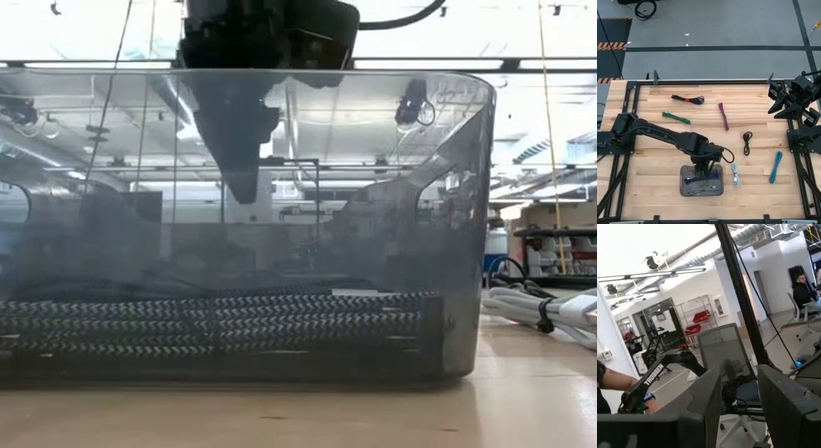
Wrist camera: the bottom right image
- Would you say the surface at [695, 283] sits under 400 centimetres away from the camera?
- No.
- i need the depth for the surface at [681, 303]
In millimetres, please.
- 5757 millimetres.
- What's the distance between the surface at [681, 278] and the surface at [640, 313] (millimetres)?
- 1509 millimetres.
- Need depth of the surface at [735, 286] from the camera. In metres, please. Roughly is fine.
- 0.74 metres.
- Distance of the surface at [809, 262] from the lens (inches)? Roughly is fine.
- 215 inches.
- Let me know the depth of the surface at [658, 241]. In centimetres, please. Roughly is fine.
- 479 centimetres.
